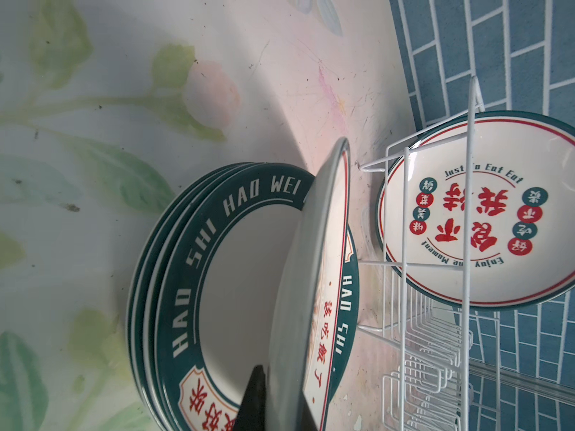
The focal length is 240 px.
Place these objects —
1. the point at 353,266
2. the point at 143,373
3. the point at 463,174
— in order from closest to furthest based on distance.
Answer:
the point at 143,373, the point at 353,266, the point at 463,174

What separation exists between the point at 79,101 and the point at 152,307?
101 mm

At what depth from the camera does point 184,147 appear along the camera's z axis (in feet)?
0.502

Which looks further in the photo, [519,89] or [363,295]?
[519,89]

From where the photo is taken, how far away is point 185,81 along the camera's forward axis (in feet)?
0.515

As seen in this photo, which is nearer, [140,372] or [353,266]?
[140,372]

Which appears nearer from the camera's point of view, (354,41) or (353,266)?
(353,266)

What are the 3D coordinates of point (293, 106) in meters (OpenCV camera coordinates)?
(0.005, -0.094, 0.236)

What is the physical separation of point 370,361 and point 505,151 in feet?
0.916

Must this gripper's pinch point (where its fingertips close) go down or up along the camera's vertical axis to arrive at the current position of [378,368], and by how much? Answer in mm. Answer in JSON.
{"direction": "down", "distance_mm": 148}

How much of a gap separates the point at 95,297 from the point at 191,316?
0.174ft

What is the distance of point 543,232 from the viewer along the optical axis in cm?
26.3

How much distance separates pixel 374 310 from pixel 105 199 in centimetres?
33.7

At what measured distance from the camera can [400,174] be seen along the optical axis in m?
0.325

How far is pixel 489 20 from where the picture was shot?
0.410 m

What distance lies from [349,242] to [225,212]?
0.127 m

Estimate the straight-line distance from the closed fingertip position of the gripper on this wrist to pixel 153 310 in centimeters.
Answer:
5.3

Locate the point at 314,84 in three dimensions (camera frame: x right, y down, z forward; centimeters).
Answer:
(2.6, -12.4, 26.2)

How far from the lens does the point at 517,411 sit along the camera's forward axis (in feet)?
2.452

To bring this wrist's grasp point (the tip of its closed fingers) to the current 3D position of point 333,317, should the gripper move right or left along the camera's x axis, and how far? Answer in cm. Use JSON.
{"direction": "right", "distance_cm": 3.9}

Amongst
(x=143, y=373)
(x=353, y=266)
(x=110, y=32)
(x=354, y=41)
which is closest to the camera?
(x=143, y=373)

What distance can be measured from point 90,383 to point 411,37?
601mm

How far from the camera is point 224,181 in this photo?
0.386 ft

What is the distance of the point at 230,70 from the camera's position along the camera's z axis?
18.4 cm

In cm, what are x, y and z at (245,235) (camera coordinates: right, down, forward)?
(-2.4, 1.1, 13.1)

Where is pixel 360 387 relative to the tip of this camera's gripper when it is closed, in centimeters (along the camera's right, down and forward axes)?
(10.1, 14.9, 21.3)

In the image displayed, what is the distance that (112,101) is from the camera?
126mm
